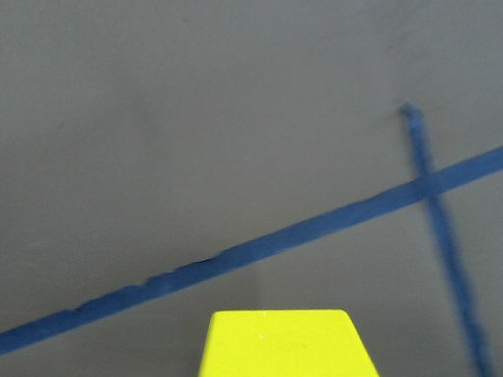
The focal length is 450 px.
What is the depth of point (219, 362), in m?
0.130
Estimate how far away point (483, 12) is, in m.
0.197
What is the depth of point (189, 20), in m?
0.196
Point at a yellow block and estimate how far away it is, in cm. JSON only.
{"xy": [266, 356], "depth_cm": 13.3}
